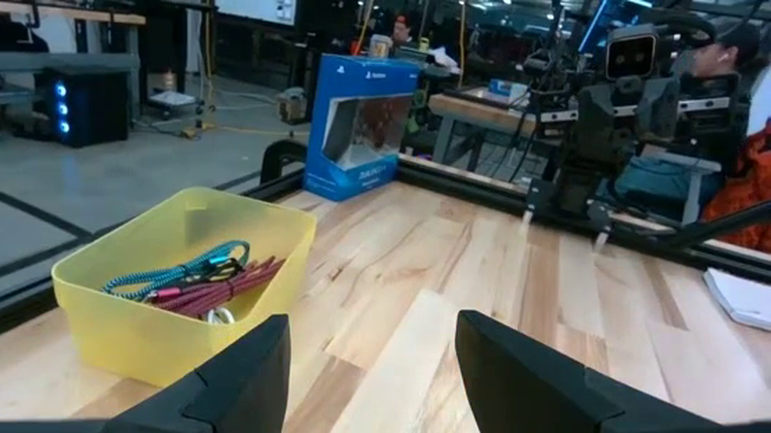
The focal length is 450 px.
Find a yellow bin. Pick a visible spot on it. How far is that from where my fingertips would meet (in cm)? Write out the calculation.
Where the fingertips would meet: at (373, 333), depth ≈ 11.0 cm
Yellow bin: at (137, 340), depth ≈ 26.6 cm
Forward = object depth − fingertip depth = 26.6 − 11.0 = 15.6 cm
Right of the fingertips ≈ -12.5 cm
Down from the fingertips ≈ 3.2 cm
Total distance = √(forward² + right² + down²) = √(15.6² + (-12.5)² + 3.2²) = 20.2 cm
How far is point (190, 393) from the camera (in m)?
0.066
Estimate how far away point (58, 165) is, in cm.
269.3
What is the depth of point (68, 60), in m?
2.965
